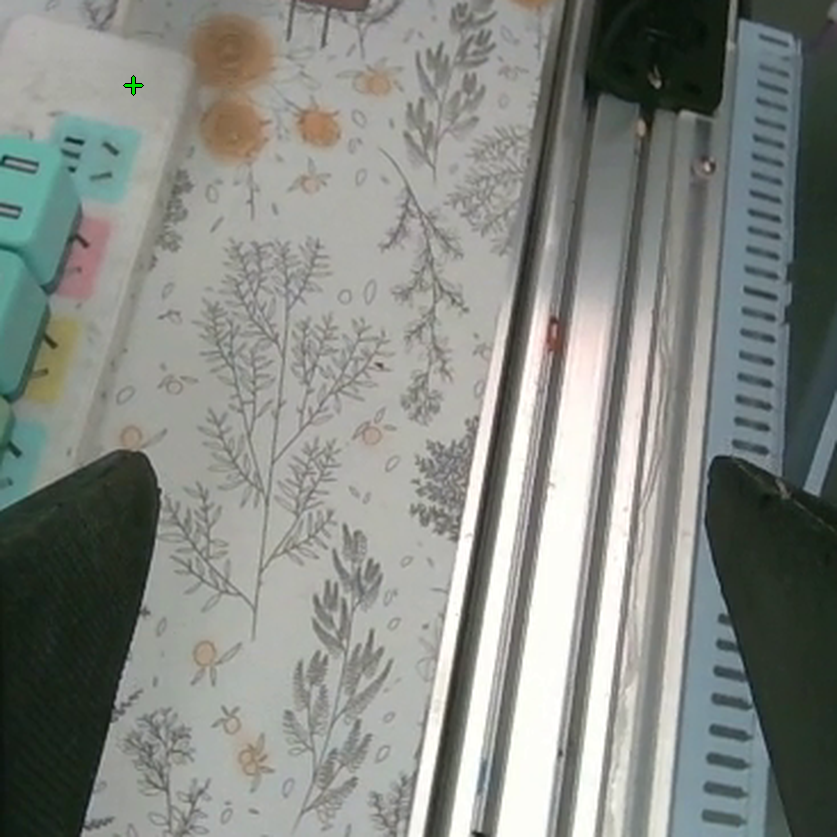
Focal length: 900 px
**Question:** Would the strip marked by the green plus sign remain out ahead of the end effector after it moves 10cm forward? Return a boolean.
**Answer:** True

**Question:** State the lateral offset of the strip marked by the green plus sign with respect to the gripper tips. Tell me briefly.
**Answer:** 12.3cm to the left or so.

